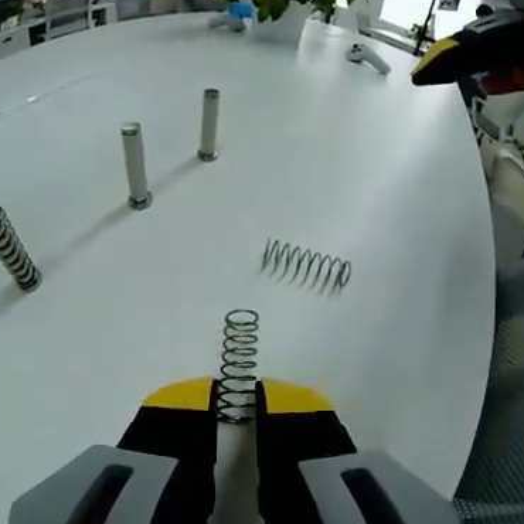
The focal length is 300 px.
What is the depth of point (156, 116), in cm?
28.3
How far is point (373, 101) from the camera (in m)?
0.414
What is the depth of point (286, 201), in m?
0.213
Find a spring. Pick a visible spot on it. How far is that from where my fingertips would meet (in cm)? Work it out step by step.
Where the fingertips would meet: pixel (250, 382), depth ≈ 11.6 cm
Spring: pixel (242, 349), depth ≈ 13.8 cm
Ahead = object depth − fingertip depth = 13.8 − 11.6 = 2.2 cm
Right of the fingertips ≈ -0.3 cm
Down from the fingertips ≈ -0.7 cm
Distance = √(ahead² + right² + down²) = √(2.2² + (-0.3)² + (-0.7)²) = 2.3 cm
